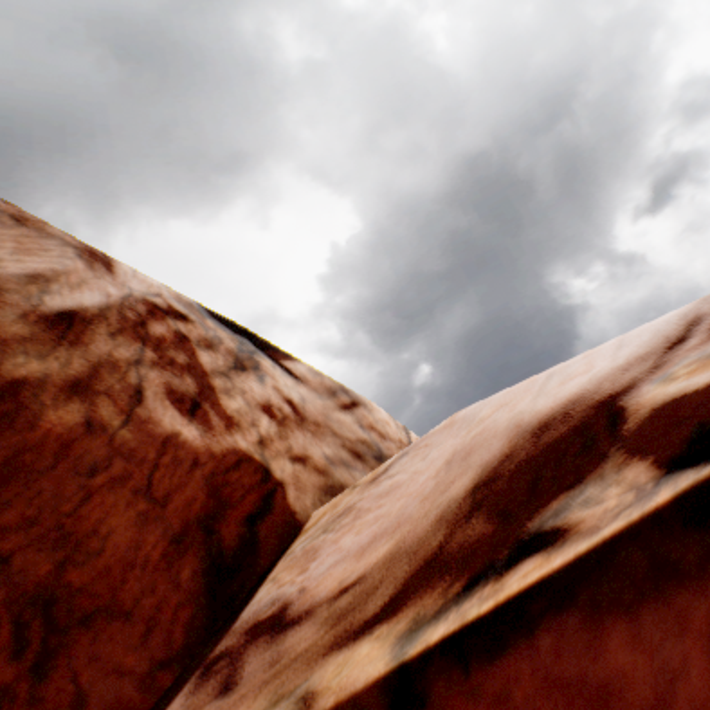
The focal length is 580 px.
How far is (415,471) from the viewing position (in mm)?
6068

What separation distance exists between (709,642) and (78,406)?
5753 mm

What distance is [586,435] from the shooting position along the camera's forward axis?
3.71 meters

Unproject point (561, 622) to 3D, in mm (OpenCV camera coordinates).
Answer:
(957, 1215, 2670)

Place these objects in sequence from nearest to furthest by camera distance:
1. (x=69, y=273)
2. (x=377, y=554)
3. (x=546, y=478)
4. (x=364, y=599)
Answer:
(x=546, y=478) → (x=364, y=599) → (x=377, y=554) → (x=69, y=273)

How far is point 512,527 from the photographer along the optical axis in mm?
3560

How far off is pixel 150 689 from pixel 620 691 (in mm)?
4551

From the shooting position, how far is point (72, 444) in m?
6.04

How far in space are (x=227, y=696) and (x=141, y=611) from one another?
1.46m

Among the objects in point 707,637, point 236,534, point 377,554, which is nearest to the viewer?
point 707,637

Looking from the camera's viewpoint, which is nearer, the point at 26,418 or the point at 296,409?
the point at 26,418

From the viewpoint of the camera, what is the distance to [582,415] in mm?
3990

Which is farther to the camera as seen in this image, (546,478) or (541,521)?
(546,478)

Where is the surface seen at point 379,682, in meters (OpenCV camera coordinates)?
(0.16, 1.67, 3.19)

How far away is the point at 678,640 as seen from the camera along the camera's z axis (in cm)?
233

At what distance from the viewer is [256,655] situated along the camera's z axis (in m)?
5.11

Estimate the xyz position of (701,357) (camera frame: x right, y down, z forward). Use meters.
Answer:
(2.20, 0.02, 3.39)

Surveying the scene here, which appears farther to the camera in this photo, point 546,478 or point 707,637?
point 546,478

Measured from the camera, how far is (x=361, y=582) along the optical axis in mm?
4811

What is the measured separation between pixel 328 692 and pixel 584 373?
2.93m

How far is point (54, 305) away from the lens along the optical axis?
6732 mm

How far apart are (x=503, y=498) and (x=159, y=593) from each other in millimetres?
3701

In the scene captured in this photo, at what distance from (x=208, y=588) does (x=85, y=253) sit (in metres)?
4.12
